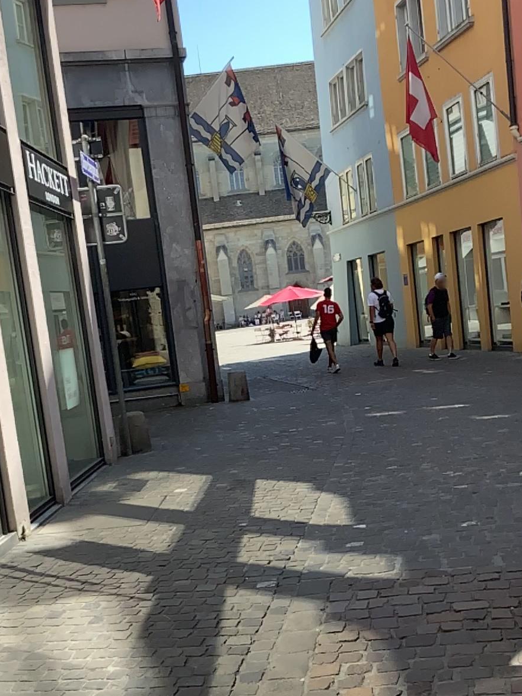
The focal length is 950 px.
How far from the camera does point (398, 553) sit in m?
4.65

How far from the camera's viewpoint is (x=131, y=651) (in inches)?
147

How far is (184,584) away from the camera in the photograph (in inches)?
180

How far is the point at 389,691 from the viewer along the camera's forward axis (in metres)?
3.04

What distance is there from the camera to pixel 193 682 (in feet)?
11.0

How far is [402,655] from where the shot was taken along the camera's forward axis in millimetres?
3324

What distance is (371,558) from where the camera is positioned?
465cm
